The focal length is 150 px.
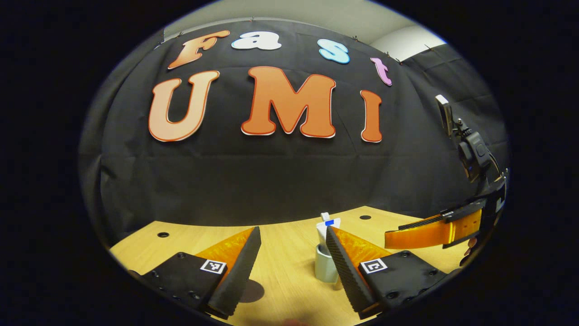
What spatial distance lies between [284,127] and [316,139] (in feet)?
0.450

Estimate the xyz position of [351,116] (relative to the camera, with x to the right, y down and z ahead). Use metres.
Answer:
(0.276, -0.250, 0.574)

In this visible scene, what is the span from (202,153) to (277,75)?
1.409 ft

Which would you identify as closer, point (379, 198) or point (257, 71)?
point (257, 71)

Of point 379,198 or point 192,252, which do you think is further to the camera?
point 379,198

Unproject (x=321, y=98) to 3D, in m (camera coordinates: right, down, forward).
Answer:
(0.128, -0.311, 0.518)

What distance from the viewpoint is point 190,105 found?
0.392 metres

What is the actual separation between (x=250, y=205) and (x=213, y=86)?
0.534m

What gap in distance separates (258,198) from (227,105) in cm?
40.6

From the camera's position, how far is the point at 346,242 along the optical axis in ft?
0.327

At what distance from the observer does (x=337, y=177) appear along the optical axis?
59.9 cm

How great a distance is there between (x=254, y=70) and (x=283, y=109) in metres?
0.223

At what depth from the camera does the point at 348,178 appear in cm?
61.9

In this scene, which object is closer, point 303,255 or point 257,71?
point 303,255

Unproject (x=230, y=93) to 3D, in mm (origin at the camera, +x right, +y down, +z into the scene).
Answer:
(-210, -292, 429)

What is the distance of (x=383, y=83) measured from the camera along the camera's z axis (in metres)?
0.611

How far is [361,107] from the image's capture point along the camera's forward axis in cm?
58.3

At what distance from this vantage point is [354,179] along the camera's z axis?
629 mm

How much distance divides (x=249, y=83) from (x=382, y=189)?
869mm

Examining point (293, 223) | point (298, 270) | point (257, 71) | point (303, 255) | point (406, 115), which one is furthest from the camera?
point (406, 115)

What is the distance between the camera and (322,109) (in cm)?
52.8

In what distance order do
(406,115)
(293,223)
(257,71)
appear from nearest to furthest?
1. (257,71)
2. (293,223)
3. (406,115)

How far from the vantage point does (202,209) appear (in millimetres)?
467
